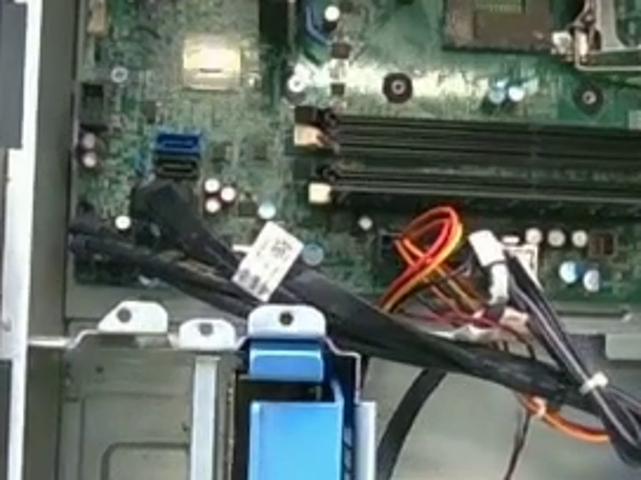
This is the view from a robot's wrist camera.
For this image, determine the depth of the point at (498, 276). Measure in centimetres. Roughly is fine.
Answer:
29 centimetres
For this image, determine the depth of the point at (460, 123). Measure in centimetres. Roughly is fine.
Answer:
36 centimetres
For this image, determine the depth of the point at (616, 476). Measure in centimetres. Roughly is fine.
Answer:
37 centimetres
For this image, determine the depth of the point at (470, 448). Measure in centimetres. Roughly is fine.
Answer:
37 centimetres
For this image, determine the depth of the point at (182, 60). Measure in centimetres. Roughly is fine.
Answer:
36 centimetres
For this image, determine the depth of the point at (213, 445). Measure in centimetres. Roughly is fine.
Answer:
21 centimetres
